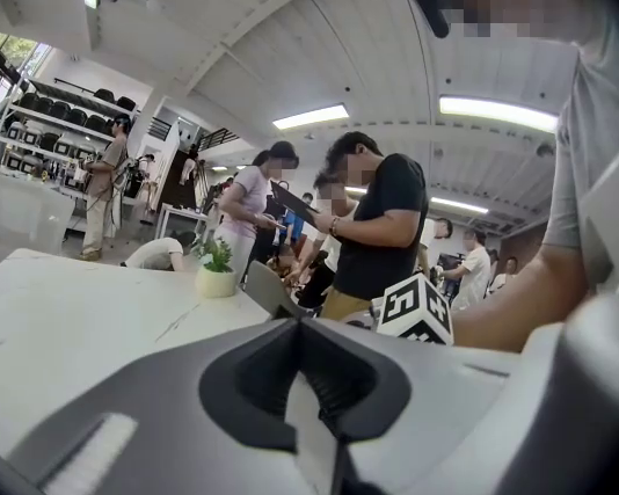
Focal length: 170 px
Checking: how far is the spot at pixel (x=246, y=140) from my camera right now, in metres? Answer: It's roughly 3.200 metres from the lens.
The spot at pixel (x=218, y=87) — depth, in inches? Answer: Close to 75.5 inches.
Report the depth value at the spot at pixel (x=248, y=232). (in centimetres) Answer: Close to 94.9 centimetres.
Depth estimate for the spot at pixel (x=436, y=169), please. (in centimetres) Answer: It's 271.0 centimetres away.
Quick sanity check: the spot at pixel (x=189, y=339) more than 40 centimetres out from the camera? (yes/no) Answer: No
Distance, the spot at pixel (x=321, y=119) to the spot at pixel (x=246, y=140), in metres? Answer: ~2.125 metres
